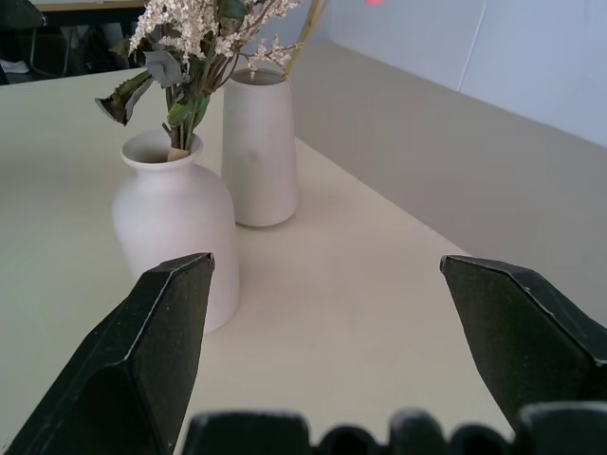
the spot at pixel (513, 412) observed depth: 7.4 centimetres
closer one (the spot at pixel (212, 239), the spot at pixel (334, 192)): the spot at pixel (212, 239)
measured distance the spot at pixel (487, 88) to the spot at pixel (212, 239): 64.9 centimetres
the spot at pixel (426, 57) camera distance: 75.5 centimetres
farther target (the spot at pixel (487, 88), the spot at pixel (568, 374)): the spot at pixel (487, 88)
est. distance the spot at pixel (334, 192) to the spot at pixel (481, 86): 43.4 centimetres
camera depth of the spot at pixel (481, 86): 68.7 centimetres
